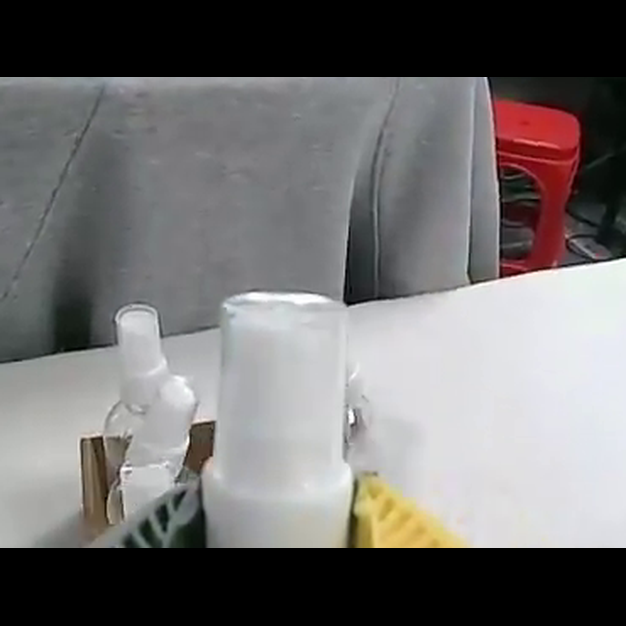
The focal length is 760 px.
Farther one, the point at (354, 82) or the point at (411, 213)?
The point at (411, 213).

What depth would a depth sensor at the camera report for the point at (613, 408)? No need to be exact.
Around 0.51 metres.

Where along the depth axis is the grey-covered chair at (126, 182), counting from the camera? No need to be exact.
Around 0.46 metres.

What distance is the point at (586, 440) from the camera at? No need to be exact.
Around 0.49 metres.

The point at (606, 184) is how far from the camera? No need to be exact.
Around 2.10 metres.

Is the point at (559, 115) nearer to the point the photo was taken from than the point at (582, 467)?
Nope.

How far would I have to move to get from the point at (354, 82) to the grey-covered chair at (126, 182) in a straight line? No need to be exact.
Around 0.16 metres.

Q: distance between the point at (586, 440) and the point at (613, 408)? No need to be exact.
Around 0.04 metres.

